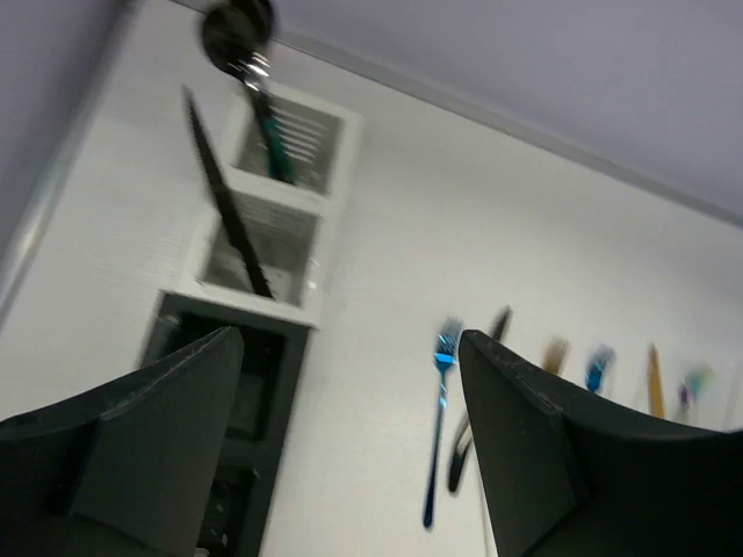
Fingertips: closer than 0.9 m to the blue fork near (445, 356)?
yes
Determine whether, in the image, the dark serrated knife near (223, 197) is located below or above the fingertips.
The dark serrated knife near (223, 197) appears above the fingertips in the image.
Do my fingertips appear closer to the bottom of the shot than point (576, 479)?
No.
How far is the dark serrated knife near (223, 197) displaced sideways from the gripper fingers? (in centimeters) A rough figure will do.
The left/right displacement of the dark serrated knife near (223, 197) relative to the tool tip is 10 cm to the left.
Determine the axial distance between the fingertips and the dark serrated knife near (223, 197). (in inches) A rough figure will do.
Ignoring sideways offset, the dark serrated knife near (223, 197) is ahead of the fingertips along the approach axis by 7 in.
